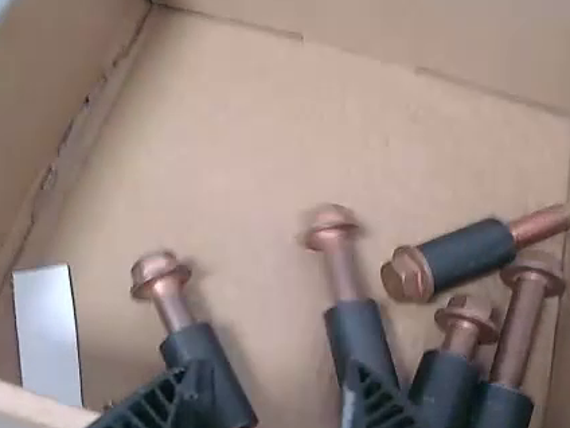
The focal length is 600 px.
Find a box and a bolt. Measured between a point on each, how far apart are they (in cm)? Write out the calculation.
Box: at (178, 100), depth ≈ 24.4 cm
Bolt: at (468, 322), depth ≈ 19.9 cm
Gap in the image plane ≈ 13.3 cm
Depth gap = 24.4 − 19.9 = 4.5 cm
Distance = √(gap in the image plane² + depth gap²) = √(13.3² + 4.5²) = 14.0 cm
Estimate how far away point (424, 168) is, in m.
0.242
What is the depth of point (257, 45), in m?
0.260
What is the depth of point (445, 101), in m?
0.256
